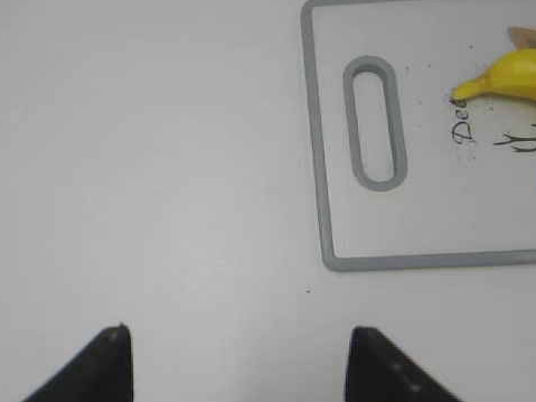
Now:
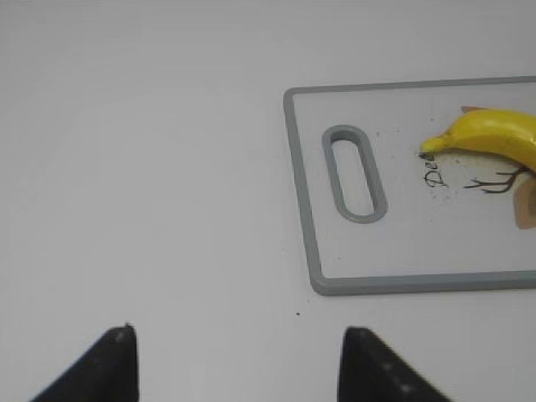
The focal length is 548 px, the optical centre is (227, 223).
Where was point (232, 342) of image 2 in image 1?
[243, 324]
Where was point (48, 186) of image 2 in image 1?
[46, 138]
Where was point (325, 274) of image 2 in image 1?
[336, 254]
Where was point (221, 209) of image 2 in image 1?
[231, 170]
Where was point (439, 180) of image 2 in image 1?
[467, 135]
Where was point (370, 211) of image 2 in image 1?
[390, 175]
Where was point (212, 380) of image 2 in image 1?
[225, 363]
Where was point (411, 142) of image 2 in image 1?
[443, 83]
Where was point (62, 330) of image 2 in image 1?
[81, 310]
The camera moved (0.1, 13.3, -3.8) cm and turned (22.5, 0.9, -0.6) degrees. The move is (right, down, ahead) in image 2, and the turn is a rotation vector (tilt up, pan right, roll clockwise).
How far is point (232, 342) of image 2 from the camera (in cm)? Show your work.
Same point in image 1: (243, 324)
Lens distortion: small
With the camera's turn undone = (243, 324) rotated by (-22.5, -0.9, 0.6) degrees = (234, 578)
Disparity in y = 578 - 342 = 236 px
Pixels from centre = 578 - 223 = 355 px
Depth = (focal length * move down - pixels from centre * move ahead) / disparity = (548 * 13.3 - 355 * (-3.8)) / 236 = (7288.4 - (-1349)) / 236 = 8637.4 / 236 = 36.6 cm
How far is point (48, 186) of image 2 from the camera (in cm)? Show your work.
Same point in image 1: (46, 138)
Lens distortion: small
With the camera's turn undone = (46, 138) rotated by (-22.5, -0.9, 0.6) degrees = (33, 355)
Disparity in y = 355 - 186 = 169 px
Pixels from centre = 355 - 223 = 132 px
Depth = (focal length * move down - pixels from centre * move ahead) / disparity = (548 * 13.3 - 132 * (-3.8)) / 169 = (7288.4 - (-501.6)) / 169 = 7790 / 169 = 46.1 cm
